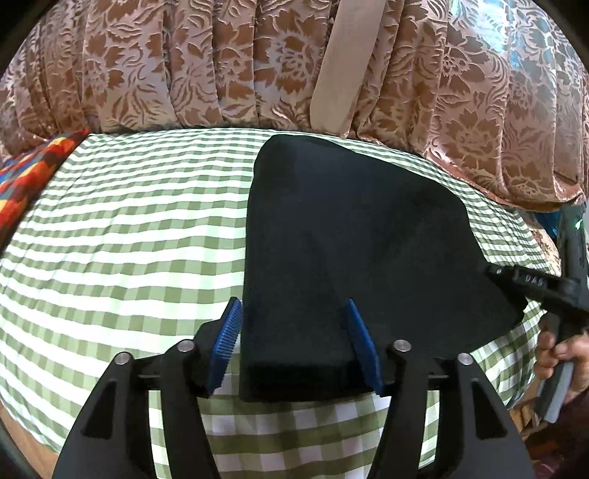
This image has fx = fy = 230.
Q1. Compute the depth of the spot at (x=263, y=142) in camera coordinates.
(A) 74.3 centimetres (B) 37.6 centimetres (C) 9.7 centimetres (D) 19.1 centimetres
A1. B

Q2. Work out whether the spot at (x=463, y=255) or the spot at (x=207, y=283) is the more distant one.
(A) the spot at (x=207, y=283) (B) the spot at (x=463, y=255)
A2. B

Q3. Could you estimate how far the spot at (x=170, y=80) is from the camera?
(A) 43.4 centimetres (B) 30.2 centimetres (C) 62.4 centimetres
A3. B

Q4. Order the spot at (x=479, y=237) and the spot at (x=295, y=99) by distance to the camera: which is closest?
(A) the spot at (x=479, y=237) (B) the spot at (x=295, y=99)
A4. A

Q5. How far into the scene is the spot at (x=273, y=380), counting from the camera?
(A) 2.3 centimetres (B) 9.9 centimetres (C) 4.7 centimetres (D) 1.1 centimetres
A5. B

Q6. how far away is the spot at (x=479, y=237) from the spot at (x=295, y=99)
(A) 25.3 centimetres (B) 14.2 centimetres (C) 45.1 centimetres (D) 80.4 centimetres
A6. C

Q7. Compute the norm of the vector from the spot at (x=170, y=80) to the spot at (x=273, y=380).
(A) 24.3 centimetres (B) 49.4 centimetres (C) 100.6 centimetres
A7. B

